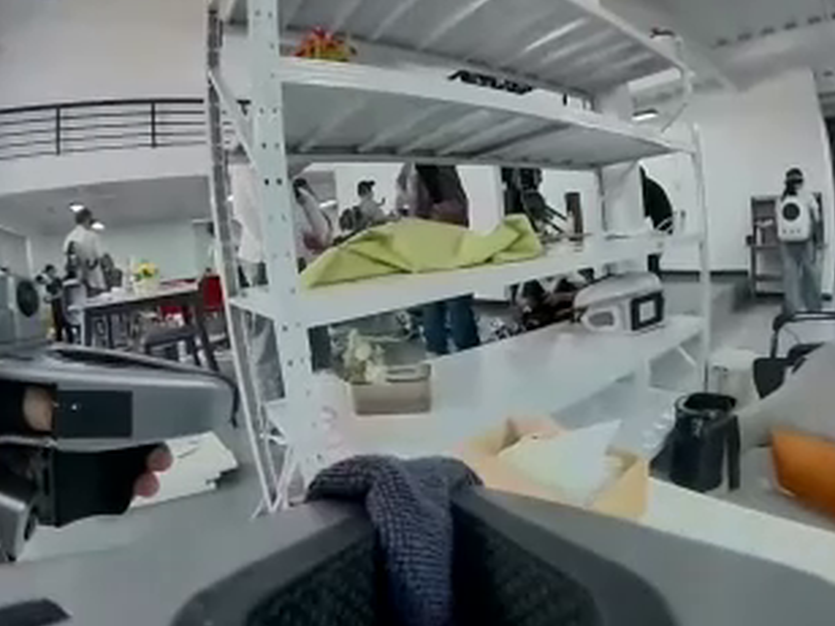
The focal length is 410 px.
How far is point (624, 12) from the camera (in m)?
2.329
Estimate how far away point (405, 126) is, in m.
1.128
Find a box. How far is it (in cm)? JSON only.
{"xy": [627, 497], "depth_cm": 39.4}
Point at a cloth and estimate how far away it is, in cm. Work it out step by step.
Position in the image: (410, 245)
Endpoints: (318, 257), (533, 232)
Apparent size = sqrt((533 - 318)^2 + (257 - 232)^2) = 216 px
Physical size: about 54.2 cm
Depth = focal length * physical size / apparent size = 410 * 54.2 / 216 = 102.9 cm
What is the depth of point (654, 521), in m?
0.411
